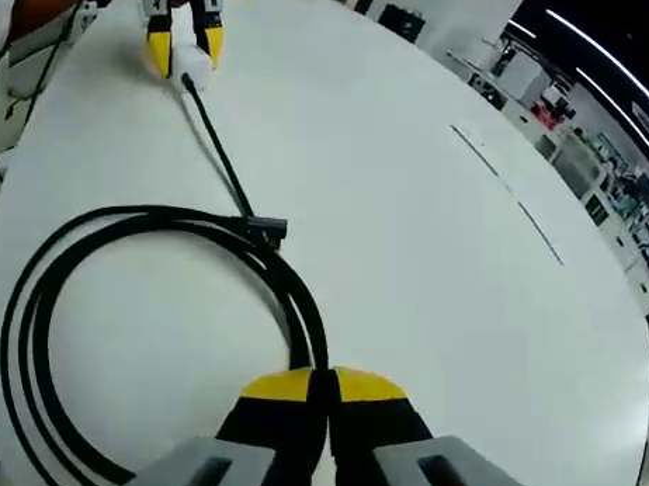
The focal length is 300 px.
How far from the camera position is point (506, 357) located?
189mm

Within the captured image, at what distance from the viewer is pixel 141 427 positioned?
9.0 centimetres

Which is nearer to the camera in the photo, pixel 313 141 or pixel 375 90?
pixel 313 141

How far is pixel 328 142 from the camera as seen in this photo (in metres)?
0.267

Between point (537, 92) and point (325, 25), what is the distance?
2.239 m

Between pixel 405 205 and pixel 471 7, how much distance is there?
329.4cm

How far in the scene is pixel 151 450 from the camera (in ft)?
0.282

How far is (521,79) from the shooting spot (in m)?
1.756

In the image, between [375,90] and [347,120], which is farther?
[375,90]

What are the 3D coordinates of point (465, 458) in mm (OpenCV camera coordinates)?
(34, 51, 51)

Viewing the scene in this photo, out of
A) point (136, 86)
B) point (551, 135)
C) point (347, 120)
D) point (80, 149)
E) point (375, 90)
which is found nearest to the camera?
point (80, 149)

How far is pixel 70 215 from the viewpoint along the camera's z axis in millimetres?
129

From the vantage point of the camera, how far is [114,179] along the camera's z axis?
156 millimetres

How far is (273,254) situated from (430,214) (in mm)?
165

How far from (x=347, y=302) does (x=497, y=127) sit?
0.781 meters

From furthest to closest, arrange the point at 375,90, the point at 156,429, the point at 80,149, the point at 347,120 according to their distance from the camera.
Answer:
the point at 375,90 > the point at 347,120 > the point at 80,149 > the point at 156,429

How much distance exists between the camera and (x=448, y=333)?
0.183 m

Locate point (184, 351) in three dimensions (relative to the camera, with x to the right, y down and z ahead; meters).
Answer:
(-0.064, 0.050, 0.120)

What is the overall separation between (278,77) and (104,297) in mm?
318

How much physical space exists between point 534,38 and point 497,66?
13.741 ft

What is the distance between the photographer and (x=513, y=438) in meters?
0.145

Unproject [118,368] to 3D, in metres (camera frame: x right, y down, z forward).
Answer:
(-0.092, 0.057, 0.101)

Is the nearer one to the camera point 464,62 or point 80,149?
point 80,149
